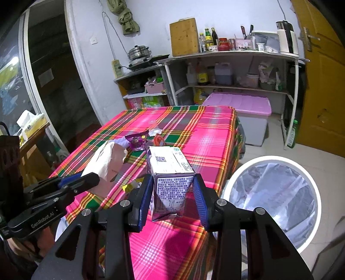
far object the purple milk carton @ (x=170, y=179) vs the pink-lidded storage box @ (x=242, y=103): the pink-lidded storage box
more distant: the spot at pixel (x=148, y=180) or the spot at pixel (x=100, y=118): the spot at pixel (x=100, y=118)
the spot at pixel (x=91, y=124)–the purple milk carton @ (x=170, y=179) distance: 119.4 inches
the spot at pixel (x=91, y=124) depth: 99.3 inches
the spot at pixel (x=135, y=226) depth (from camera): 2.5 inches
the pink-lidded storage box @ (x=242, y=103) ↔ the spot at pixel (x=136, y=42) distance: 61.2 inches
excess range of the spot at pixel (x=136, y=42) relative to the spot at pixel (x=143, y=223): 50.5 inches
Distance (the spot at pixel (x=212, y=108), the spot at pixel (x=135, y=226)): 18.4 inches
